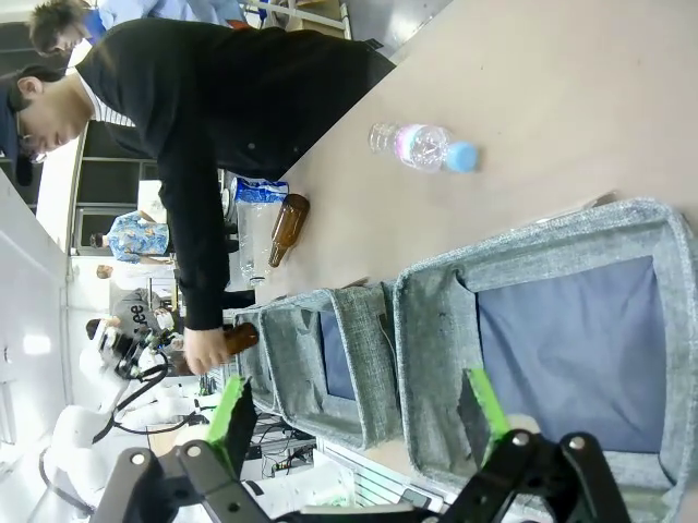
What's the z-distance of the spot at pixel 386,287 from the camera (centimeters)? About 54.3 centimeters.
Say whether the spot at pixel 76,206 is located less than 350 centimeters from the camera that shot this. no
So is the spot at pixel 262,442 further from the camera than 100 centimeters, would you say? yes
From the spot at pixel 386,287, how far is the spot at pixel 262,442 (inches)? The distance is about 85.3 inches.
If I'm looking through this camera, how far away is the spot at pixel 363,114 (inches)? The depth is 24.0 inches.
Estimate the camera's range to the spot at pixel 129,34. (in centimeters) Somewhere near 53.7 centimeters.
